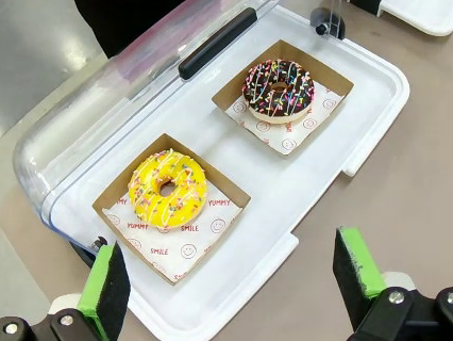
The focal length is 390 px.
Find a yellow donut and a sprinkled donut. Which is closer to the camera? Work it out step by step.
Yellow donut: pixel (172, 211), depth ≈ 42.2 cm
Sprinkled donut: pixel (277, 86), depth ≈ 48.7 cm
Comparison: 42.2 < 48.7
Answer: yellow donut
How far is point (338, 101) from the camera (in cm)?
50.6
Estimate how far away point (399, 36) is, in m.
0.56
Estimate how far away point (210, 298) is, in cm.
39.1
